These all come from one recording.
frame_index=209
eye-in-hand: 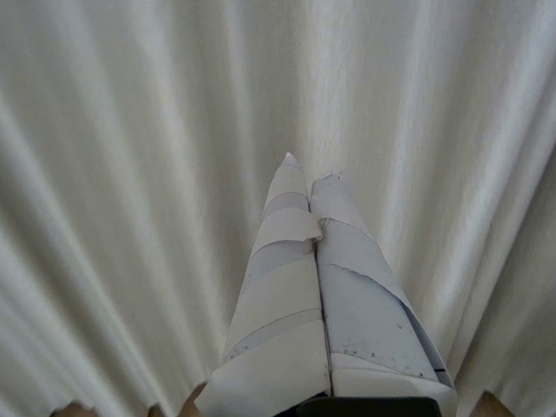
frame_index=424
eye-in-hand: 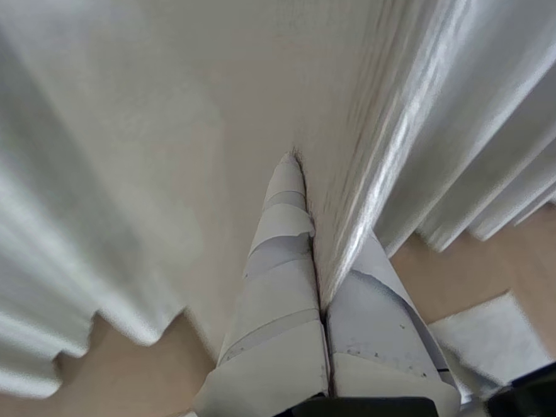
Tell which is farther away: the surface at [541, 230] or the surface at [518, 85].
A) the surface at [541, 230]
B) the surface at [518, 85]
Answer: A
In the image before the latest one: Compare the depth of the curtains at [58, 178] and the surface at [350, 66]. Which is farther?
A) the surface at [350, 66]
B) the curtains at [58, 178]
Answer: B
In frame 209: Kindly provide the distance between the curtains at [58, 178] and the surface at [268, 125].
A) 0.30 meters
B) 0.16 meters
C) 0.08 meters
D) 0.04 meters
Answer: A
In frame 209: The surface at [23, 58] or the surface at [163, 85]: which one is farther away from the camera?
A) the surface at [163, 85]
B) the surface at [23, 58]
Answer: B
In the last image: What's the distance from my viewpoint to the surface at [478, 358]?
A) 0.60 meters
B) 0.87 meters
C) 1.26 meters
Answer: C
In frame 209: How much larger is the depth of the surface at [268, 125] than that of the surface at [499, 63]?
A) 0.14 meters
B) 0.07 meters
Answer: A
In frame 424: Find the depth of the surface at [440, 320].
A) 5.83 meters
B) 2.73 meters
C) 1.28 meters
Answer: C
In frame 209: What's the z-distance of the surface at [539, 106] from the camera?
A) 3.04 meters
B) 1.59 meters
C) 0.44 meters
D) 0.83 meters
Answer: C
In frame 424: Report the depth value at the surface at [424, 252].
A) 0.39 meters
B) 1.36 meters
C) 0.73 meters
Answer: B
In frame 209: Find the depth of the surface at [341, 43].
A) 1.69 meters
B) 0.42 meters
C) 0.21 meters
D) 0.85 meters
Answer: B
